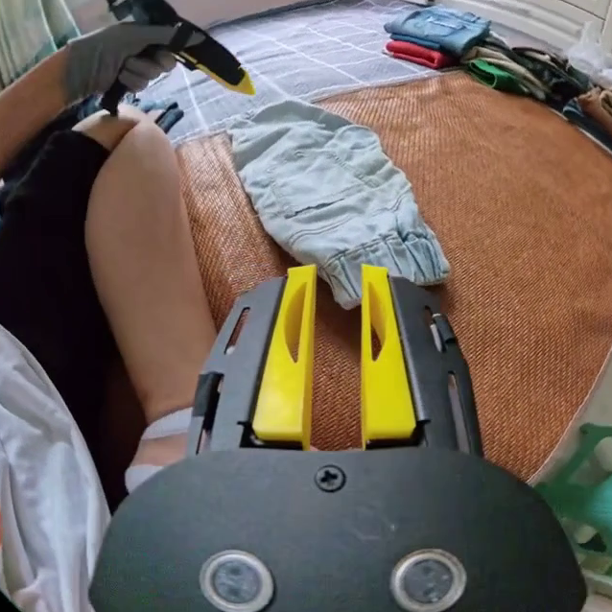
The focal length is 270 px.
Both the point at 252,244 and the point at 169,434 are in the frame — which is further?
the point at 252,244

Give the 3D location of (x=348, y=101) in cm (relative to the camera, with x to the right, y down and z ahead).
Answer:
(7.4, -41.7, 44.7)

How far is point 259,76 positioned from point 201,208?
20.38 inches

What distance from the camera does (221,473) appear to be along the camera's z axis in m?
0.05

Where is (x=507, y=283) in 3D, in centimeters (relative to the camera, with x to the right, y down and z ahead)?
(22.2, -2.0, 24.3)

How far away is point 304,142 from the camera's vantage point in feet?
1.13

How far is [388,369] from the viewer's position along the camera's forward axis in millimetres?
74

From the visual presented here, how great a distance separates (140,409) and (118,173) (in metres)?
0.23

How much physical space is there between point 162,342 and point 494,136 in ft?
2.00

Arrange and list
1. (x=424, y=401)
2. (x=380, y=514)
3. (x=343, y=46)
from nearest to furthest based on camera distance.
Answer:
(x=380, y=514) < (x=424, y=401) < (x=343, y=46)

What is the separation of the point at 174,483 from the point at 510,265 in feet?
1.14

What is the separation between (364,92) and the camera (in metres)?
0.46

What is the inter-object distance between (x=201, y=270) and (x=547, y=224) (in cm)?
46.5

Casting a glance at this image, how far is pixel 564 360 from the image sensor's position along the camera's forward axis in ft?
0.64

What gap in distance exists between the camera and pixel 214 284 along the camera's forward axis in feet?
0.97

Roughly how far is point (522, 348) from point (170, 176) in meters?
0.43

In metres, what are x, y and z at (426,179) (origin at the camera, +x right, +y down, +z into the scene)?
(0.168, -0.178, 0.328)

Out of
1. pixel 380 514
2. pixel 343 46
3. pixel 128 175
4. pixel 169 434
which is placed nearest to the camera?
pixel 380 514

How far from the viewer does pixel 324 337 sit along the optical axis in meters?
0.25

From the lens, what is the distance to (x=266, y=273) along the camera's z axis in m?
0.29

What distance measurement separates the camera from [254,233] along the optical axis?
314 mm

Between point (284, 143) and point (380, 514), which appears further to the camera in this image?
point (284, 143)

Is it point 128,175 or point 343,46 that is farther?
point 343,46
